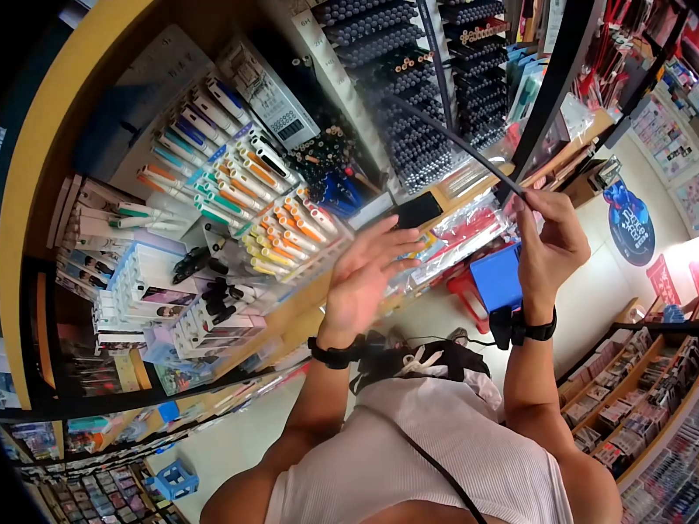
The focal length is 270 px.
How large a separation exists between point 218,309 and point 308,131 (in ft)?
1.00

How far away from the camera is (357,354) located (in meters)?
0.38

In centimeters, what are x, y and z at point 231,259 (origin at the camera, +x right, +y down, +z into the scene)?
(-20.4, -0.6, 43.4)

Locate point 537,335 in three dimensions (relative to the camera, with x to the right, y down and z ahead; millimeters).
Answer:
(228, 88, 262)

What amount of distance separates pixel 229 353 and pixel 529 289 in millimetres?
558

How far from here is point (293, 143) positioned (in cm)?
33.4

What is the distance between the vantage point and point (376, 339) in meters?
0.38

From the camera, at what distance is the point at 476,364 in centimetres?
51.4

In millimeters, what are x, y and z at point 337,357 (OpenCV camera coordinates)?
(-19, 135, 367)

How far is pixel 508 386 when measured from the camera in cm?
33.4

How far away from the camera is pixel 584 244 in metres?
0.18

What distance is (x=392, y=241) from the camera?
1.038ft

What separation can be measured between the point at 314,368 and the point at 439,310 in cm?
116.5

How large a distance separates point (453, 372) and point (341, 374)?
0.793 feet

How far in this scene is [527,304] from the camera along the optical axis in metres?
0.25

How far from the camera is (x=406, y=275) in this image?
65.9cm
